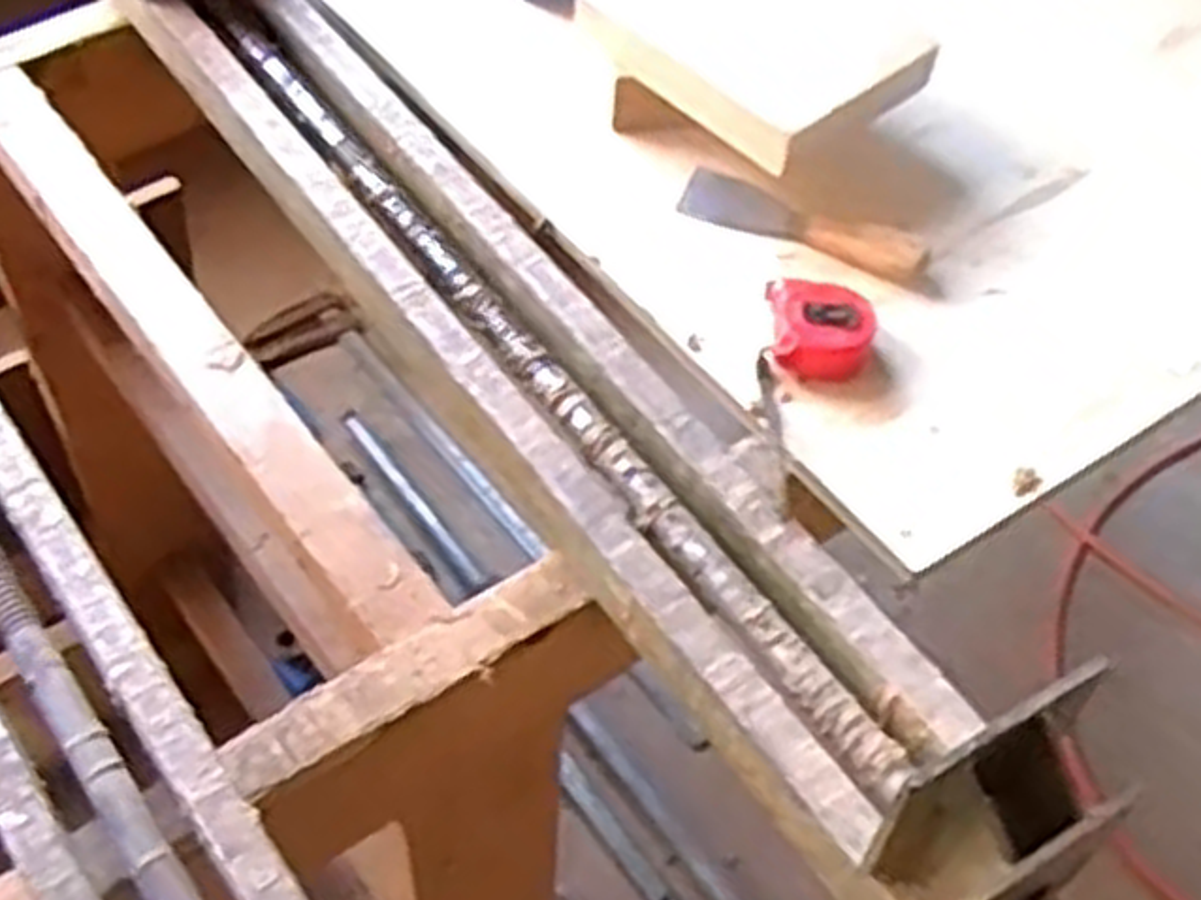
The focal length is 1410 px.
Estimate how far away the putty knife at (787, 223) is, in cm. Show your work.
Opposite edges: (685, 188), (927, 266)
Real span across the line of sight ≈ 17.0 cm
Span in pixels = √((927 - 685)² + (266 - 188)²) = 254 px
Depth = focal length × real span / span in pixels = 1410 × 17.0 / 254 = 94.4 cm
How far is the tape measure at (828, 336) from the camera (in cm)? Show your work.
Opposite edges: (772, 328), (878, 328)
Real span across the line of sight ≈ 6.4 cm
Span in pixels = 878 - 772 = 106 px
Depth = focal length × real span / span in pixels = 1410 × 6.4 / 106 = 85.1 cm
